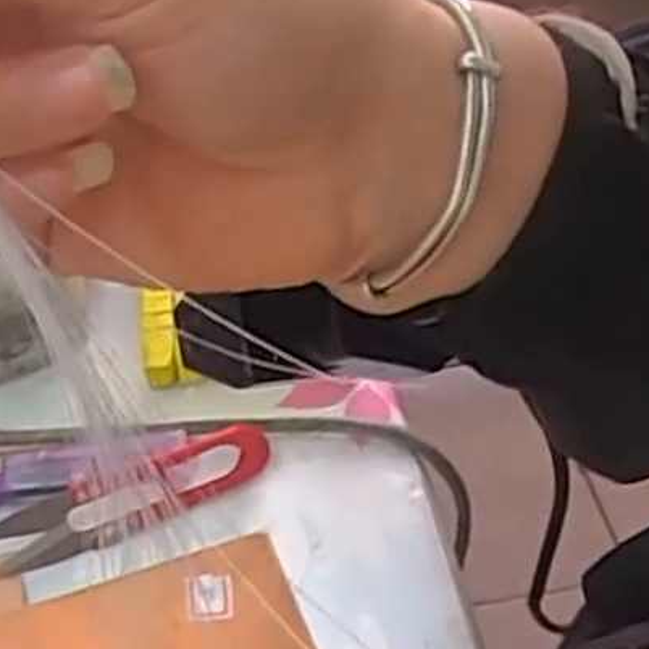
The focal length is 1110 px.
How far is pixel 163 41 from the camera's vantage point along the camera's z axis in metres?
0.166

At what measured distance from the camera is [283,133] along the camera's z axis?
185 mm

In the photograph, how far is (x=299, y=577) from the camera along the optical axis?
0.360 m

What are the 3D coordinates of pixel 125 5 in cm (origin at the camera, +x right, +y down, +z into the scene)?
(-2.9, -4.7, 16.1)

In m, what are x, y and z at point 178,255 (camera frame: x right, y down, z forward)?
(-0.027, -0.013, 0.207)

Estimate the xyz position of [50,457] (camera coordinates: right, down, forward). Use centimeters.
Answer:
(-9.6, 4.7, 38.4)

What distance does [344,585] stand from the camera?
1.172ft

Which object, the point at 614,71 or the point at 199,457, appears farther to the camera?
the point at 199,457

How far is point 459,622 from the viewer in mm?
351

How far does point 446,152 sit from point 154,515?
0.205 metres

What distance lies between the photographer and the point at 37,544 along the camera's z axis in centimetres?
36.2

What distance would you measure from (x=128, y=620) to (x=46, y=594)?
29 mm

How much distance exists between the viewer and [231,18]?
16.8 centimetres

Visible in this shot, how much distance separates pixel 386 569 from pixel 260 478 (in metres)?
0.053

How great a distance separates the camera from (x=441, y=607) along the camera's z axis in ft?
1.161

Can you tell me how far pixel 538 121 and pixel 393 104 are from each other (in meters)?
0.043

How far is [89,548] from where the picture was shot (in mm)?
365

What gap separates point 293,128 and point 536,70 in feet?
0.212

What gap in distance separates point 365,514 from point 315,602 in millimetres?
37
